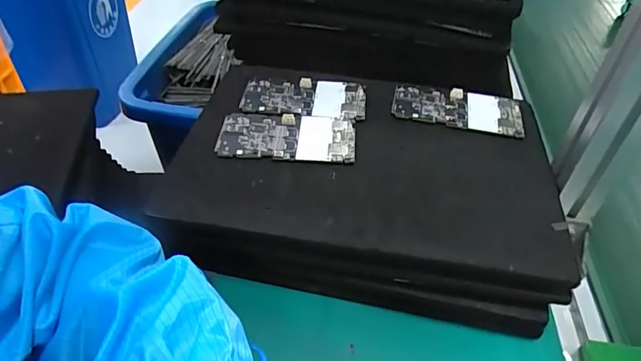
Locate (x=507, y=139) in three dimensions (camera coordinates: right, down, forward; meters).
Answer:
(0.183, -0.040, 0.454)

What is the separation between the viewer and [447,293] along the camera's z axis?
369 millimetres

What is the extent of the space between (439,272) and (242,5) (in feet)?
1.213

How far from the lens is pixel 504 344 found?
38.1 cm

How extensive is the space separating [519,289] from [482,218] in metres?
0.066

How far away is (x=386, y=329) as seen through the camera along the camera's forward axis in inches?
15.98

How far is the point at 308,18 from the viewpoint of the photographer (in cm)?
52.3

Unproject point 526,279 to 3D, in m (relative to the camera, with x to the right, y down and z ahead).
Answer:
(0.154, 0.074, 0.344)

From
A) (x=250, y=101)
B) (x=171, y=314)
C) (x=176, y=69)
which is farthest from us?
(x=176, y=69)

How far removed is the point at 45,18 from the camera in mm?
1321

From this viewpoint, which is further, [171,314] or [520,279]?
[520,279]

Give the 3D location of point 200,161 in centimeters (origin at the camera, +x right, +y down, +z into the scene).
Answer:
(-11.1, -1.7, 41.6)

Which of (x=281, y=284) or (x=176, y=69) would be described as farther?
(x=176, y=69)

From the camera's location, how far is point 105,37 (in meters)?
1.521

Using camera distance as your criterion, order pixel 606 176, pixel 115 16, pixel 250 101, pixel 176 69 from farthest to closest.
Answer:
pixel 115 16 → pixel 176 69 → pixel 250 101 → pixel 606 176

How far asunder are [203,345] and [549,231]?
280 mm

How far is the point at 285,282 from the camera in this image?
0.402m

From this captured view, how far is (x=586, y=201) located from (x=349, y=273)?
22.4cm

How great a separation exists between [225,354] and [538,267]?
237 millimetres

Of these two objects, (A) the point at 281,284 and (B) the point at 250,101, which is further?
(B) the point at 250,101

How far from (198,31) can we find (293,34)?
1.354ft

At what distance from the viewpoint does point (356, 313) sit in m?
0.406

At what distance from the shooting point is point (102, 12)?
58.10 inches
